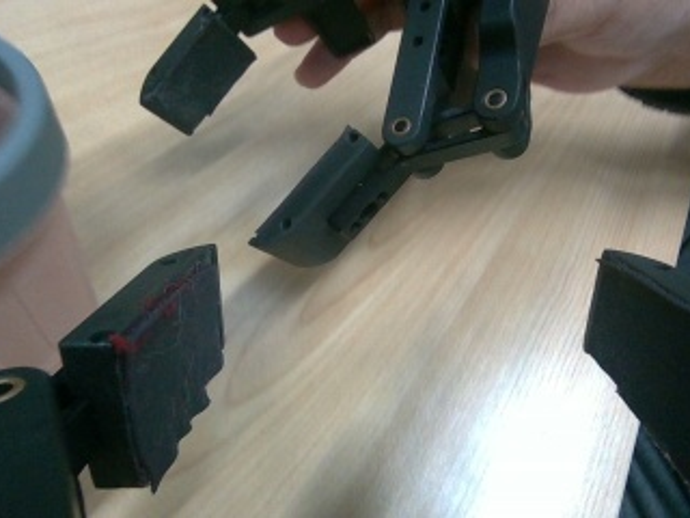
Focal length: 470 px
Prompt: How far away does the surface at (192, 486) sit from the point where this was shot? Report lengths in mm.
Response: 136 mm

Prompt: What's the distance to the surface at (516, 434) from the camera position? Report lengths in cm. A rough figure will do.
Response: 16 cm

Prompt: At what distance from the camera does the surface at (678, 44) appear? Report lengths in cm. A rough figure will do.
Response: 18 cm

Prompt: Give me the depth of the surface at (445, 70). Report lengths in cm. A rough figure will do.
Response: 12 cm

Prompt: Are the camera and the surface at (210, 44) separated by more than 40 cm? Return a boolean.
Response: false

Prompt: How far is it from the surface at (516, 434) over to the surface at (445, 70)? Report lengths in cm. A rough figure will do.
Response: 12 cm

